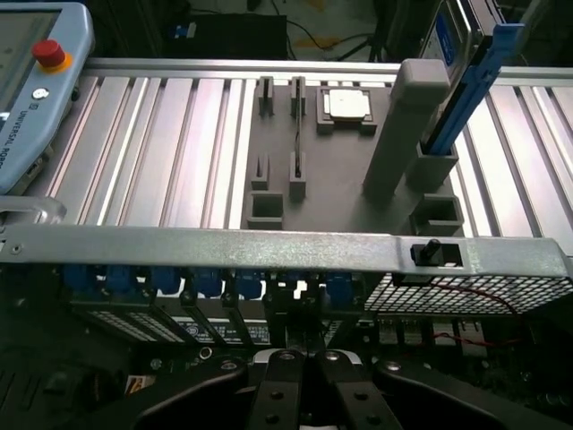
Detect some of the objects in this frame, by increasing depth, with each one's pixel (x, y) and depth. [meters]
- blue plastic bracket: [338, 286]; 0.161 m
- blue plastic bracket: [208, 282]; 0.161 m
- blue plastic bracket: [78, 278]; 0.162 m
- blue plastic bracket: [121, 279]; 0.163 m
- blue plastic bracket: [248, 284]; 0.163 m
- blue plastic bracket: [166, 280]; 0.163 m
- blue plastic bracket: [289, 276]; 0.169 m
- blue plastic bracket: [478, 79]; 0.253 m

